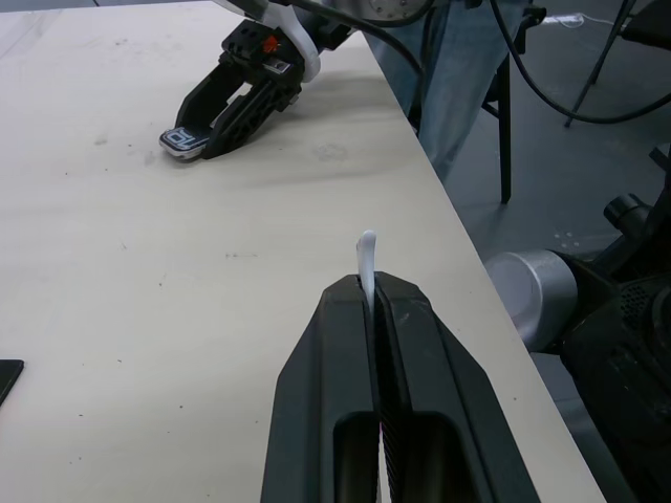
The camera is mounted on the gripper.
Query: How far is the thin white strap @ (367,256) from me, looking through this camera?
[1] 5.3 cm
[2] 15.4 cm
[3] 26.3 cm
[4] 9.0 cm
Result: 4
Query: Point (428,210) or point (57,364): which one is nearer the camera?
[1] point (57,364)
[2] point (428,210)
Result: 1
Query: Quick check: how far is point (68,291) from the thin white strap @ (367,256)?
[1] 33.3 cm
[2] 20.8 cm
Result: 2
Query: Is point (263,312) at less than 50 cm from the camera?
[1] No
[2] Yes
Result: 2
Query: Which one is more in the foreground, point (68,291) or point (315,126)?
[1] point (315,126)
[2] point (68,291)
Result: 2
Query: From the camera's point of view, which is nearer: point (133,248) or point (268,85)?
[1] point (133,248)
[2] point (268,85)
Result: 1
